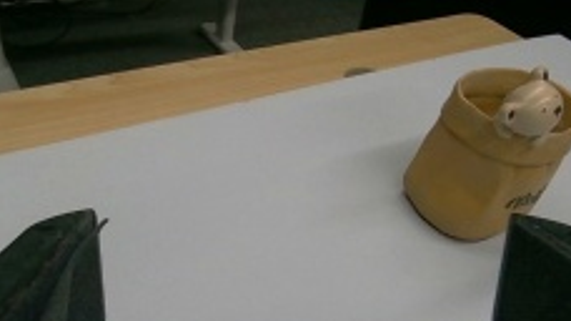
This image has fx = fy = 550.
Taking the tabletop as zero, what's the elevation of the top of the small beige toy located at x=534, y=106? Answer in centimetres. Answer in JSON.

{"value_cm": 10.3}

